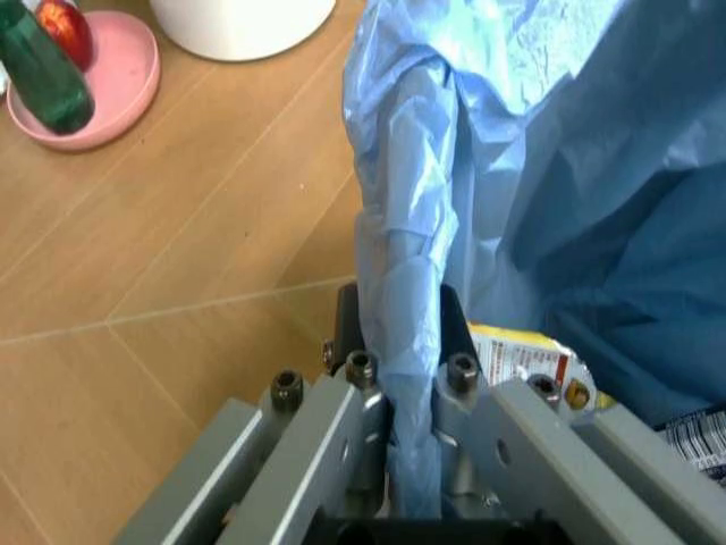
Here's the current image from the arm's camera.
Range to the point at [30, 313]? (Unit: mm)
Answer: Its depth is about 444 mm.
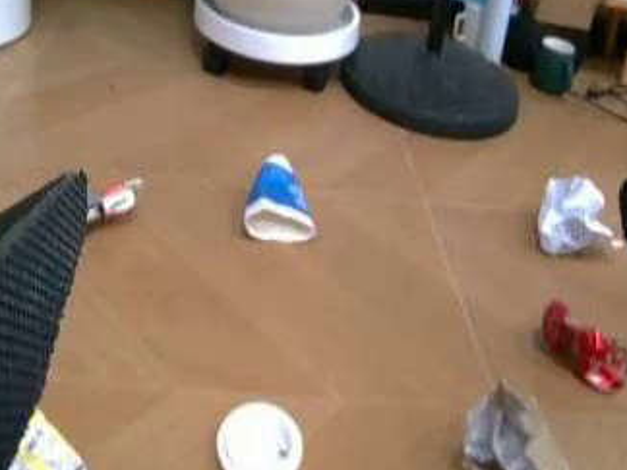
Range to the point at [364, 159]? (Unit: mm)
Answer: Its depth is about 1216 mm.
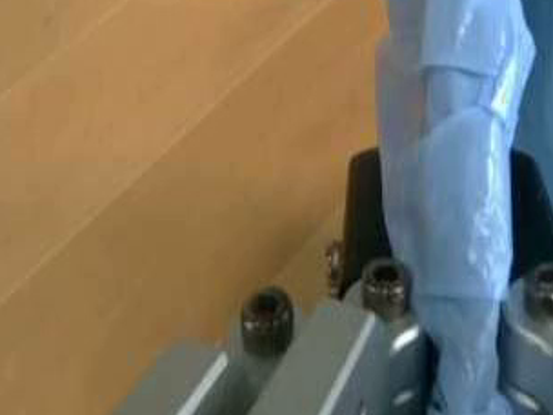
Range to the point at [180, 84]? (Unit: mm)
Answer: Its depth is about 577 mm.
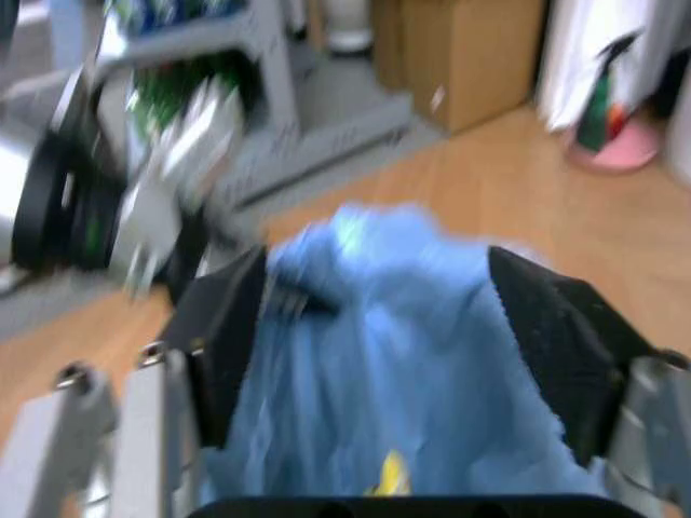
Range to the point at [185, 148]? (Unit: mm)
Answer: Its depth is about 170 mm.
